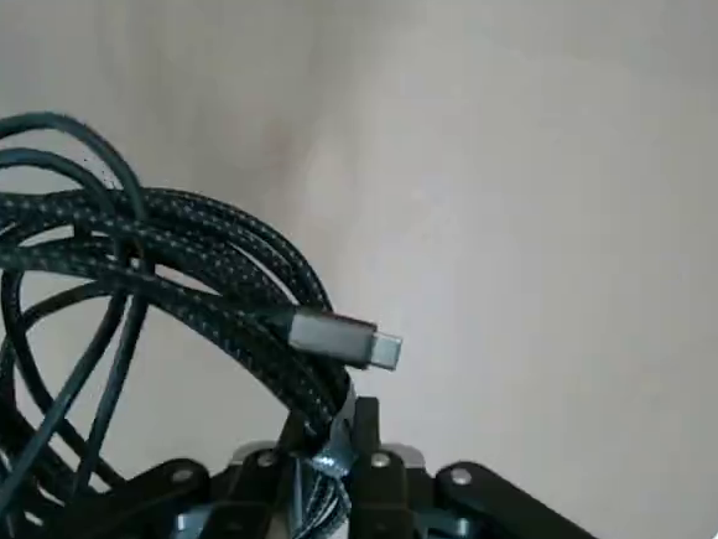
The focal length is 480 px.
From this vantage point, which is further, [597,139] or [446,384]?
[446,384]

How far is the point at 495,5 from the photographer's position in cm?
31.7

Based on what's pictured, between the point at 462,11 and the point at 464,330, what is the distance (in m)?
0.247

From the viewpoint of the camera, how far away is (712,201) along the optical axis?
0.364 meters

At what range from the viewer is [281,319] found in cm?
12.4

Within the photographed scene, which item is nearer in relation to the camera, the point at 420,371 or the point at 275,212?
the point at 275,212

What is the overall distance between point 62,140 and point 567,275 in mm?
399

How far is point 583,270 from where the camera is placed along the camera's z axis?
0.390 meters

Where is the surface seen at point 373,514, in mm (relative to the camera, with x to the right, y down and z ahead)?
(2, 43, 84)

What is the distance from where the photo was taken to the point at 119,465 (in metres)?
0.470

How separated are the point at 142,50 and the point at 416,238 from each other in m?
0.241

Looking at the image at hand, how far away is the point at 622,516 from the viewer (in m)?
0.493

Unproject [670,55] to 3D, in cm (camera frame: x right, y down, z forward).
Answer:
(21.4, -14.7, 32.4)

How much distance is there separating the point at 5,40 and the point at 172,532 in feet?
1.251

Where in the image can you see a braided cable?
(201, 254)

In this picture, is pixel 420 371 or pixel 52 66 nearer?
pixel 52 66

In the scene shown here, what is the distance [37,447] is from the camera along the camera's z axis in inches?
5.71

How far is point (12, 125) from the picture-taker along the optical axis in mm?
157
